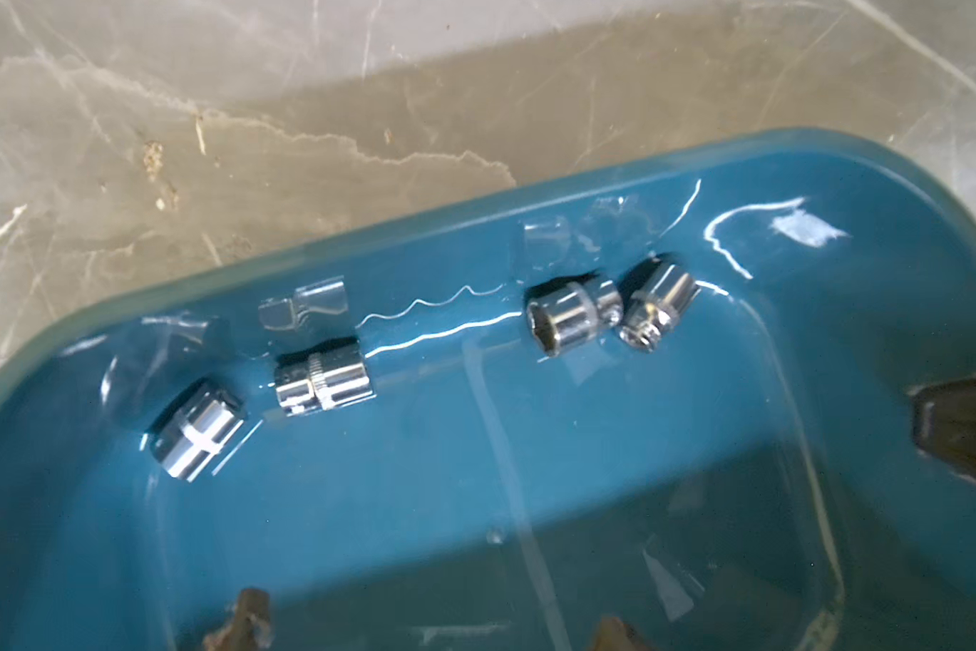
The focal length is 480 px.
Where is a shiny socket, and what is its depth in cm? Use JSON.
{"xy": [582, 309], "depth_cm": 15.9}
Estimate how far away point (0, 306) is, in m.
0.150
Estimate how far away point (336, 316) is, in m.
0.149
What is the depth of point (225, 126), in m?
0.147
